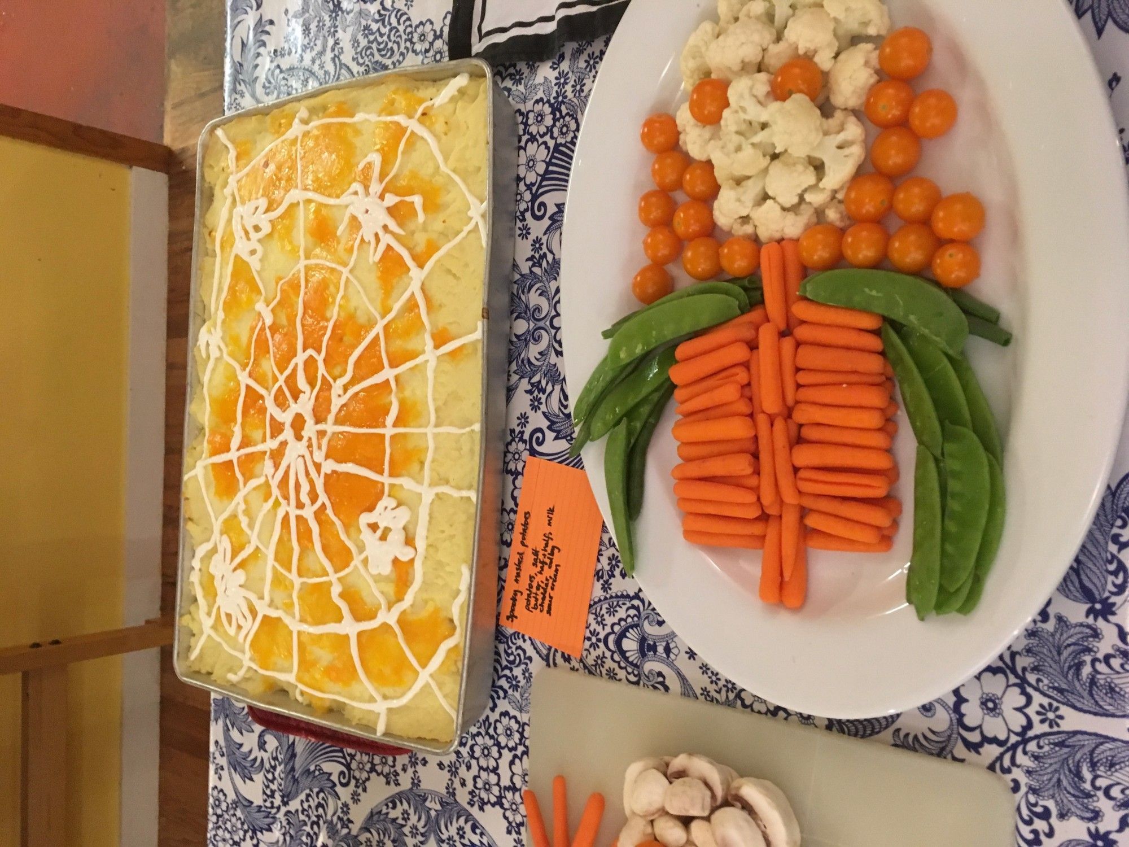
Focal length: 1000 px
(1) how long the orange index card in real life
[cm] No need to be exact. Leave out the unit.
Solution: 11
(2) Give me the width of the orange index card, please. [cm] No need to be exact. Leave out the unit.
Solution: 5
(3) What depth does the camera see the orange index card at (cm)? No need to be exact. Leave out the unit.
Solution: 59
